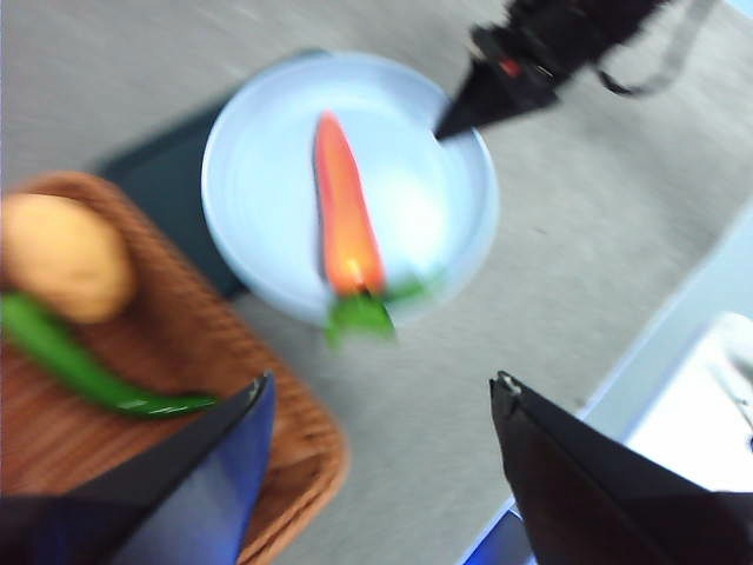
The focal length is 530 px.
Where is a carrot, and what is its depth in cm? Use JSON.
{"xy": [351, 238], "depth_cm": 37.3}
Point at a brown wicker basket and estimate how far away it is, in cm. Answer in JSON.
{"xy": [179, 340], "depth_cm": 37.9}
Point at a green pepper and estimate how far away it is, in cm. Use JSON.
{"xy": [35, 330], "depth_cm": 34.6}
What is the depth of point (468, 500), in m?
0.38
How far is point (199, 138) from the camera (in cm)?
48.0
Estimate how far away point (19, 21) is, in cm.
51.1
